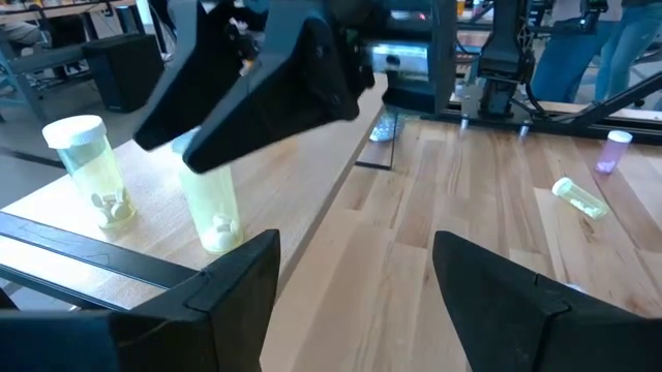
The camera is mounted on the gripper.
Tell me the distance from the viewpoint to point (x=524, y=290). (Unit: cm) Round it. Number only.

7

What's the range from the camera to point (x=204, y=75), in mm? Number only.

182

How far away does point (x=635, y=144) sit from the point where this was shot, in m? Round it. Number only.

0.59

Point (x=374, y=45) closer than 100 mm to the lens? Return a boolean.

False

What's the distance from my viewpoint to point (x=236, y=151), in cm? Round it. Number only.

15

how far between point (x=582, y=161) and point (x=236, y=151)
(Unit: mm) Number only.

597

